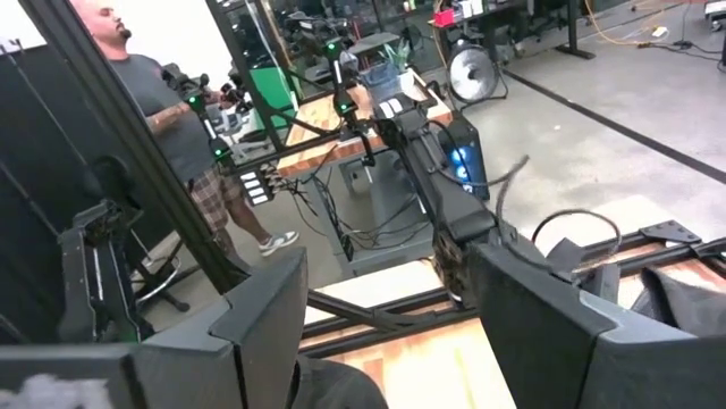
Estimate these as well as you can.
<question>the surface at (557, 225) vs the surface at (551, 17), which is further away</question>
<answer>The surface at (551, 17), I'd say.</answer>
<question>If you measured straight from the surface at (269, 236) to the surface at (551, 17) with a ruler, what would you get?</question>
<answer>~13.8 ft</answer>
<question>What's the depth of the surface at (246, 178) in this frame?</question>
<answer>Around 5.7 ft.</answer>
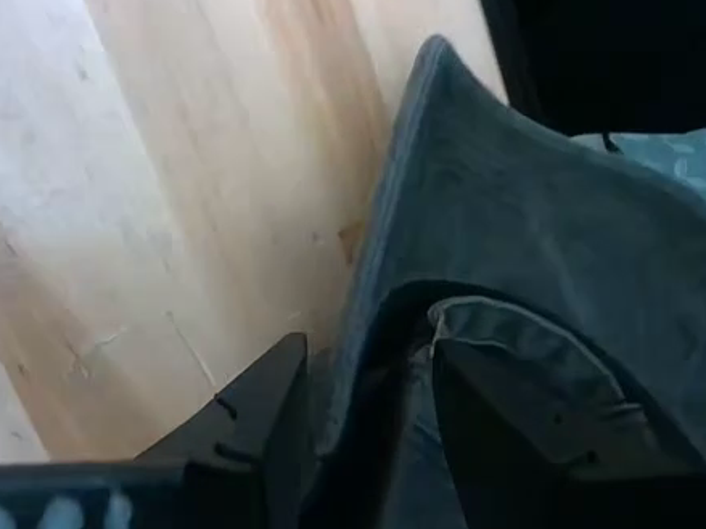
<question>the surface at (229, 119) vs the grey cloth @ (552, 250), which is further away</question>
<answer>The grey cloth @ (552, 250), I'd say.</answer>
<question>If you measured straight from the grey cloth @ (552, 250) to the surface at (306, 169) with a ruler, what would you get?</question>
<answer>~0.3 ft</answer>
<question>What's the depth of the surface at (566, 364) in this frame?</question>
<answer>Around 0.5 ft.</answer>
